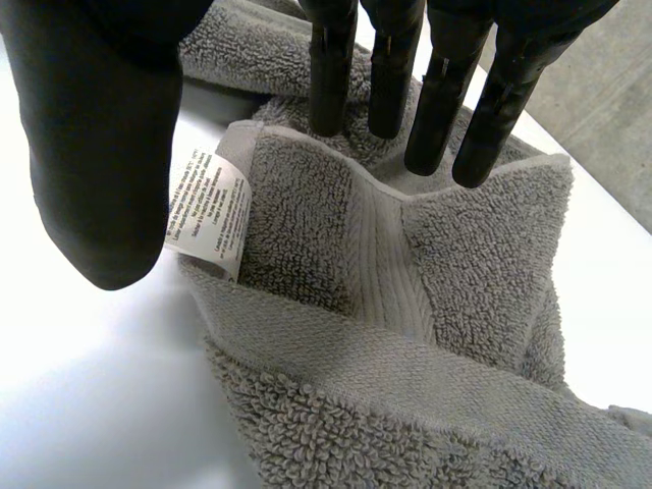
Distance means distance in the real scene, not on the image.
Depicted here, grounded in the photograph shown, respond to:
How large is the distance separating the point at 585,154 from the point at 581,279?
32.8 cm

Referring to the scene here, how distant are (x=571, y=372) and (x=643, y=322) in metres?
0.155

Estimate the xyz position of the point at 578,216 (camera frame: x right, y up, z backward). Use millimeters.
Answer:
(318, 31, -494)

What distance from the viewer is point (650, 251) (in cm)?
53.1

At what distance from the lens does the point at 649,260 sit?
0.509 metres

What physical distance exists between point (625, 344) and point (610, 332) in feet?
0.050

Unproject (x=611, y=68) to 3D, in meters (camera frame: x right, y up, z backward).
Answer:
(0.433, 0.258, -0.594)

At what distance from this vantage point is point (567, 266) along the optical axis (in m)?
0.407

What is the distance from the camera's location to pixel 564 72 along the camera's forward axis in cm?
64.0

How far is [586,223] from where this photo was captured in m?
0.492

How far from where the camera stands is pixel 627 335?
0.377 meters

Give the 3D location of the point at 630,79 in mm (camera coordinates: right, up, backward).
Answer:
(449, 235, -580)

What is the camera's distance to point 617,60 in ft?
1.928

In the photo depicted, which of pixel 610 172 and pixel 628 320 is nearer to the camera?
pixel 628 320

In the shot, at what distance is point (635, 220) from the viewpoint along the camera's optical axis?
584 mm

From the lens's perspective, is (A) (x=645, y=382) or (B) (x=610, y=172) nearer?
(A) (x=645, y=382)

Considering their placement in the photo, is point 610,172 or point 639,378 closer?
point 639,378

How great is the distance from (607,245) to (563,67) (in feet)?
1.081

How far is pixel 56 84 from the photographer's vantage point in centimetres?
6.4

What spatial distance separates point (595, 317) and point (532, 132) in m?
0.356

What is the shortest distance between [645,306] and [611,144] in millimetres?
296
